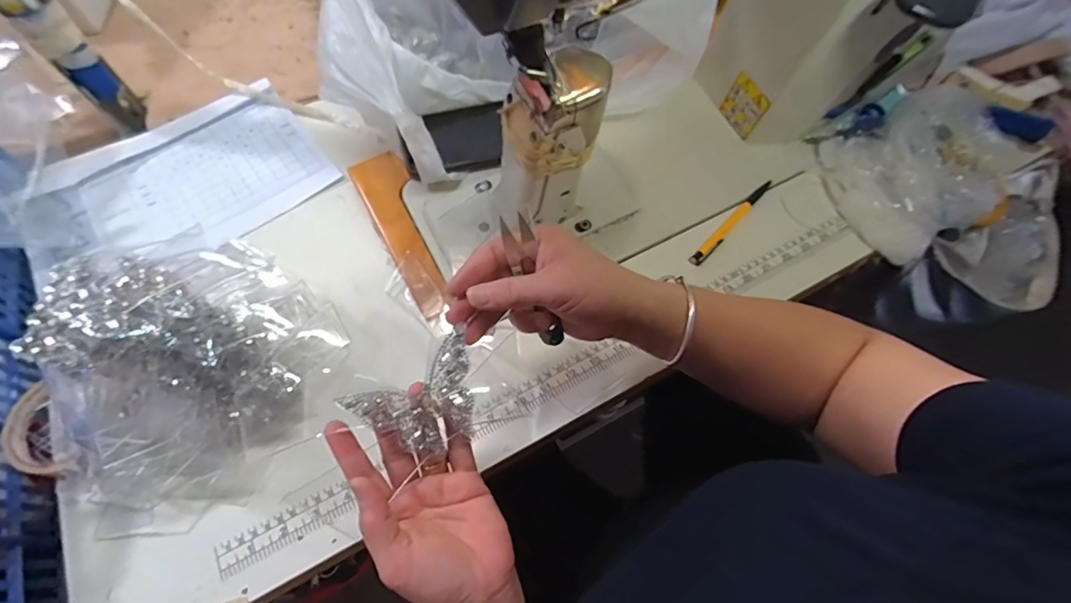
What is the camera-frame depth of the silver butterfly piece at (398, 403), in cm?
31.9
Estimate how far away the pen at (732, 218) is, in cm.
52.6
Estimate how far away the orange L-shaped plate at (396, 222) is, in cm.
50.1
